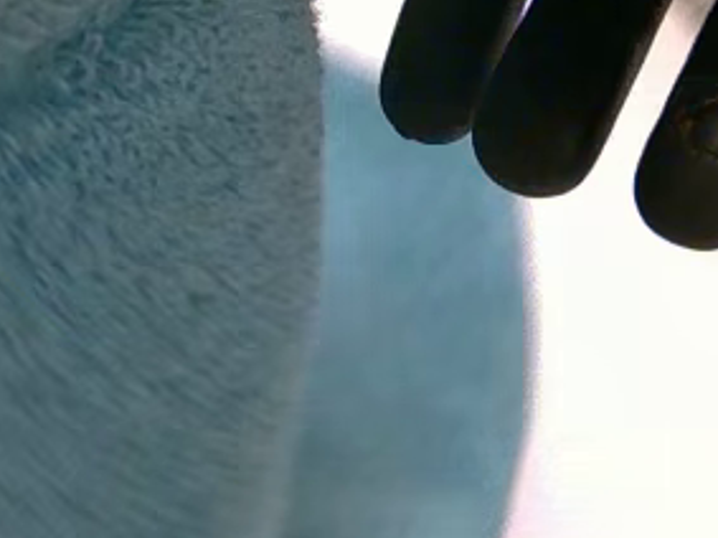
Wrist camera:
distance from camera to the surface at column 546, row 432 (m)? Use a full sentence. -> The surface at column 546, row 432 lies at roughly 0.396 metres from the camera.
distance camera the surface at column 650, row 483
I need it in m. Use a full sentence. -> Seen from the camera, the surface at column 650, row 483 lies at a depth of 0.411 metres.
More than 0.8 metres between the camera and the surface at column 633, row 308? -> no
